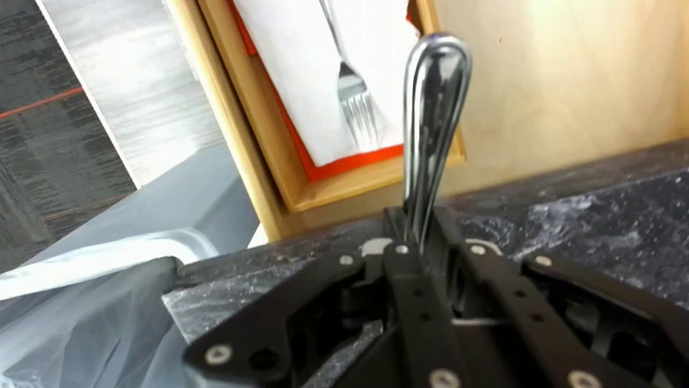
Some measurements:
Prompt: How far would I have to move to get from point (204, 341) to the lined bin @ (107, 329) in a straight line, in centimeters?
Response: about 74.7 cm

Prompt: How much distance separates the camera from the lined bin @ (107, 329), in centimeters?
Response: about 69.2 cm

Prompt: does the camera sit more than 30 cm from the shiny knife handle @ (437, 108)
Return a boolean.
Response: false

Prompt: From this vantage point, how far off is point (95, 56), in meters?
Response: about 1.046 m

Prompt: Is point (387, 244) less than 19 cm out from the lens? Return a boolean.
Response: true

